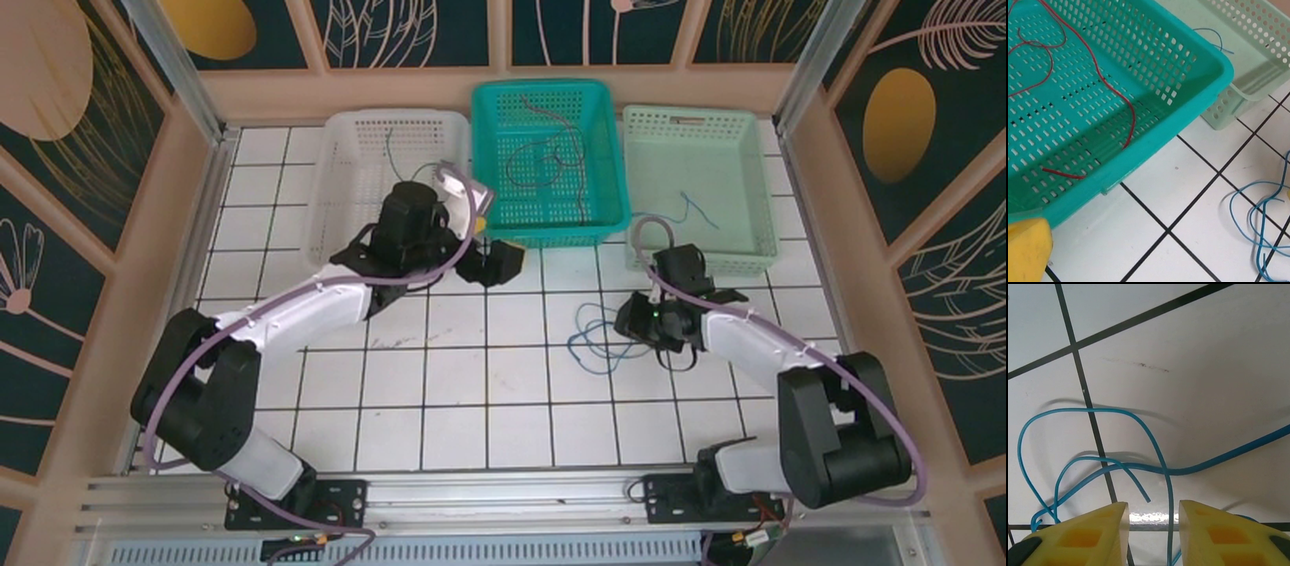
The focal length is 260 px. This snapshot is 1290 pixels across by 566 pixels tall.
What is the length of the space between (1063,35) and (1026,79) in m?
0.098

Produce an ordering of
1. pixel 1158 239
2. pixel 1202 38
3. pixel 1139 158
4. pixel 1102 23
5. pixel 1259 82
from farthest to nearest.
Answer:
pixel 1259 82 > pixel 1102 23 > pixel 1202 38 > pixel 1158 239 > pixel 1139 158

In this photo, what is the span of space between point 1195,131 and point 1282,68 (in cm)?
26.0

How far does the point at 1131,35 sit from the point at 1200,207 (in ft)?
0.752

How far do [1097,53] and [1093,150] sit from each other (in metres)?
0.159

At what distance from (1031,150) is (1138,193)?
12.0 centimetres

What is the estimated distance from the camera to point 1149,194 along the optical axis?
0.934ft

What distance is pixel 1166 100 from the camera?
0.341m

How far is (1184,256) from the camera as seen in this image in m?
0.257

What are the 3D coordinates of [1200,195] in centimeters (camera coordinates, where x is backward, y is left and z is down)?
(-29.7, -5.9, 6.3)

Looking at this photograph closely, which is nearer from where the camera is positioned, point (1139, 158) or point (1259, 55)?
point (1139, 158)

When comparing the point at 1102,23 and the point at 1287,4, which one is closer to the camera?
the point at 1102,23

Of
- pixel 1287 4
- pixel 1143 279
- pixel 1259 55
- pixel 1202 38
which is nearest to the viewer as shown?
pixel 1143 279

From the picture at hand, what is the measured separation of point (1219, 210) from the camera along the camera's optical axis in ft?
0.956

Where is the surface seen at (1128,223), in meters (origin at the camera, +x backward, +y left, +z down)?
(-0.263, 0.020, 0.082)

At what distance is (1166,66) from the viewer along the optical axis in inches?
12.54

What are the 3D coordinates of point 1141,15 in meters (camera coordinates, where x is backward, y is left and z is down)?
(-0.313, 0.009, -0.152)

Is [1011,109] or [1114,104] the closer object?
[1011,109]

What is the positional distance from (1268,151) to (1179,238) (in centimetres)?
18.6

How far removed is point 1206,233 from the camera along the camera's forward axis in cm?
27.3

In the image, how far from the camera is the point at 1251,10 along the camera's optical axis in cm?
46.9

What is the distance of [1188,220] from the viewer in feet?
0.910

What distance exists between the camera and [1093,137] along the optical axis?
0.306 meters
